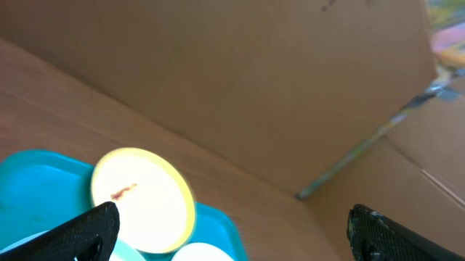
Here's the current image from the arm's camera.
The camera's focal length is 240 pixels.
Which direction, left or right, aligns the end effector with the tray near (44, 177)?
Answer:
left
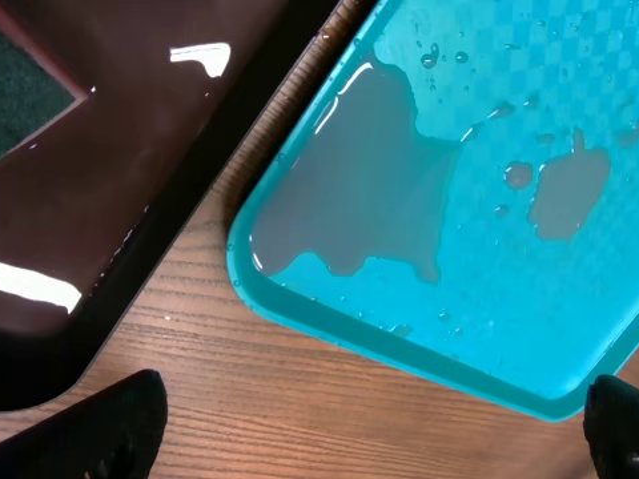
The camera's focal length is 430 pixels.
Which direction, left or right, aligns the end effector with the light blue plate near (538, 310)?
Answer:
right
